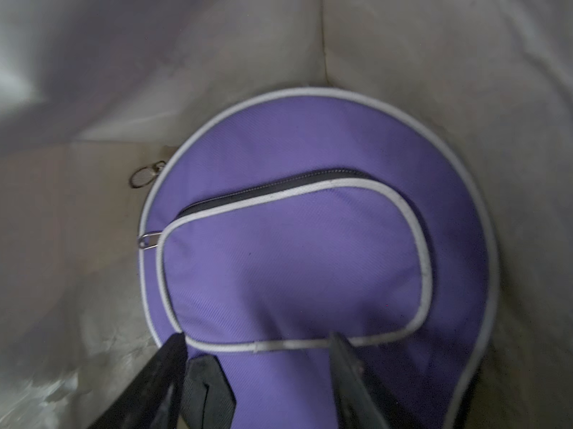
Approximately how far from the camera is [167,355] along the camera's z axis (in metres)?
0.073

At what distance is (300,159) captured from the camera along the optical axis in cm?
13.3

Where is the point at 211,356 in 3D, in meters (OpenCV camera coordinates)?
(-0.048, 0.083, 0.149)

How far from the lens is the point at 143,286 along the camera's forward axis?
163 mm

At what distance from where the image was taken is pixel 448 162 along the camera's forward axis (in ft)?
0.431

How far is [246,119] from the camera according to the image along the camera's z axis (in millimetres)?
138

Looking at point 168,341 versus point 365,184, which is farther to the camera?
point 365,184

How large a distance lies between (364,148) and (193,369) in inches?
6.47

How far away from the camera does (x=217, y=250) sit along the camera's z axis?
141 millimetres

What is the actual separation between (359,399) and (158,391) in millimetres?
60

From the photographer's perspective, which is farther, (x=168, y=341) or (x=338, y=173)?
(x=338, y=173)

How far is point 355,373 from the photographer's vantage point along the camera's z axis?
3.18 inches

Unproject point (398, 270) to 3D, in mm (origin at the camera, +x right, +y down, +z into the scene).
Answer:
(56, 26, 130)

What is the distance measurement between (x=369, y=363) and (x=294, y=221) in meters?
0.079

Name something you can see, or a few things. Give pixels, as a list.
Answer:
- purple paddle cover (299, 260)

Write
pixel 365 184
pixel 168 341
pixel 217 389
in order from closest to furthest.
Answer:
1. pixel 168 341
2. pixel 365 184
3. pixel 217 389

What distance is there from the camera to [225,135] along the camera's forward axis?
14.1 cm

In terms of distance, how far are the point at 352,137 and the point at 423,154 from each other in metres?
0.036
